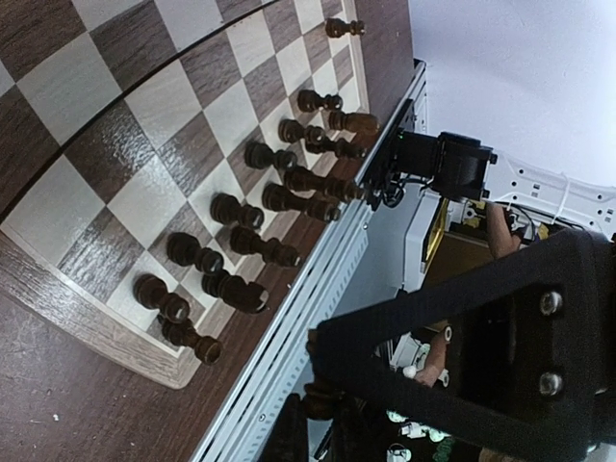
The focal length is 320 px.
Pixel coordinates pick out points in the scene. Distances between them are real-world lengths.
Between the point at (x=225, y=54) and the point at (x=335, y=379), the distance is 5.7 in.
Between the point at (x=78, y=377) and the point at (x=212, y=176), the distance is 5.2 in.
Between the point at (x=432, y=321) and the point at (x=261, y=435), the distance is 13.7 in.
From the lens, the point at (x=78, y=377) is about 5.1 in away.
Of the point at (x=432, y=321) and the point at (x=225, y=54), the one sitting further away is the point at (x=225, y=54).
